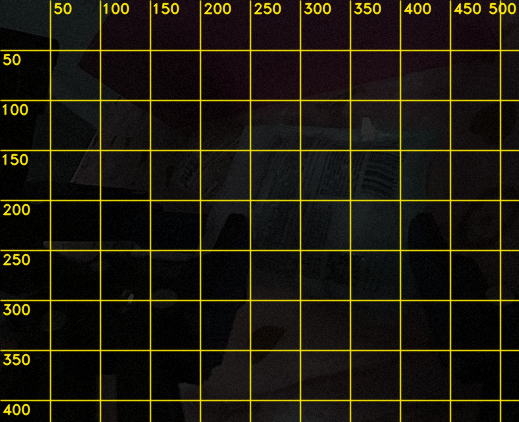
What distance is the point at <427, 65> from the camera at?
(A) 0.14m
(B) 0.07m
A
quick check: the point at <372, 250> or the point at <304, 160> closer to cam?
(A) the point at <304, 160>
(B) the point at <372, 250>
B
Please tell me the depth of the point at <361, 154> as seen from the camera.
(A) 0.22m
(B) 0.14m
B
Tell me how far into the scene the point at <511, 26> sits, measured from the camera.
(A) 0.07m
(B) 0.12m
B
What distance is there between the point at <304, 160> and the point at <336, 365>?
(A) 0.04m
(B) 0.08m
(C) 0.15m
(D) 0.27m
B
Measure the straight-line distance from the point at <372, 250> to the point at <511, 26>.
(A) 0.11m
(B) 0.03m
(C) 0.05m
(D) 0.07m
A
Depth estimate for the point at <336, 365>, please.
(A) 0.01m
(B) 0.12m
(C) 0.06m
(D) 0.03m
B
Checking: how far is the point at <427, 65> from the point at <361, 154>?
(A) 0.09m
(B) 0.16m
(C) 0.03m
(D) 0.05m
D
